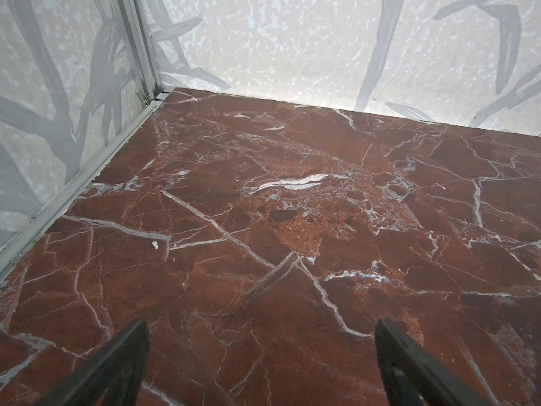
pixel column 122, row 164 depth (from camera) = 256 mm
pixel column 182, row 70 depth estimate = 410 mm
pixel column 100, row 211 camera distance = 213 mm
